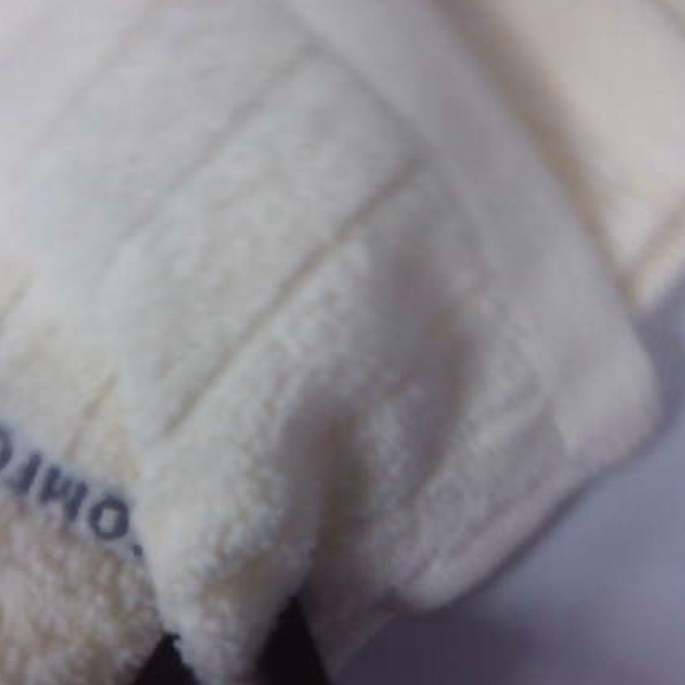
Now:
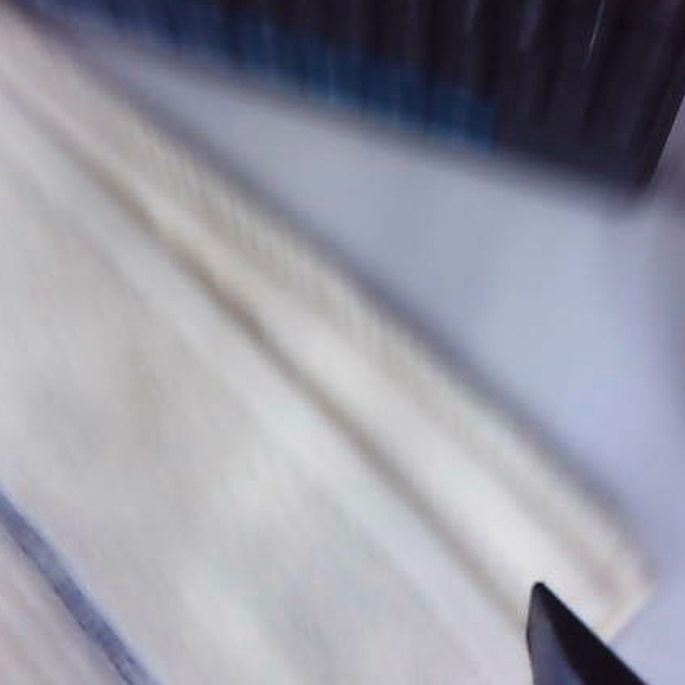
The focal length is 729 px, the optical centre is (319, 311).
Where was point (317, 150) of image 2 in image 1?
out of view
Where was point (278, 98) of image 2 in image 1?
out of view
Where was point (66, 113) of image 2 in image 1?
out of view
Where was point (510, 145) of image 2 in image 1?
out of view
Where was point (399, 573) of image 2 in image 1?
out of view
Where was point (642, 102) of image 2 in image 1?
out of view
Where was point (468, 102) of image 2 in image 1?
out of view
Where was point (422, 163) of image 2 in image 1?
out of view
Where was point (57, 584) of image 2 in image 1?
out of view
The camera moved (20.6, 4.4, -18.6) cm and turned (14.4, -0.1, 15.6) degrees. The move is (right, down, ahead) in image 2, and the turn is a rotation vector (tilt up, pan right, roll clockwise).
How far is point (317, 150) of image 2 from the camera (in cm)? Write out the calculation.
Match in image 1: out of view, so can't triangulate
Depth by eye ~ 25.0 cm
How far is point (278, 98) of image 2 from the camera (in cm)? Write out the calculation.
Match in image 1: out of view, so can't triangulate
Depth by eye ~ 25.5 cm
